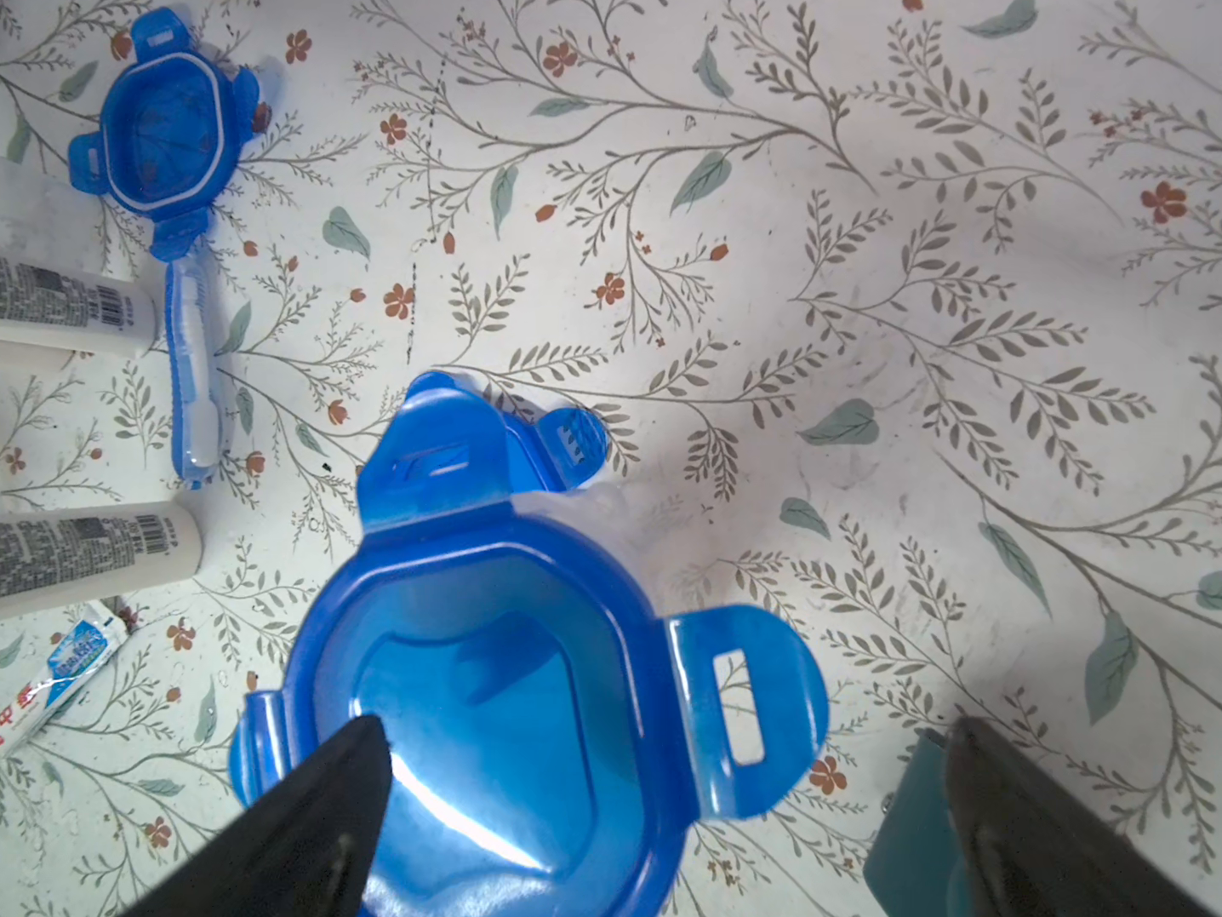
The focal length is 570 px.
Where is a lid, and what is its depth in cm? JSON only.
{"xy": [479, 632], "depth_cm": 10.9}
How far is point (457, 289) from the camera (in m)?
0.28
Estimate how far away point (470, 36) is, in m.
0.28
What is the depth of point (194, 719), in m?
0.30
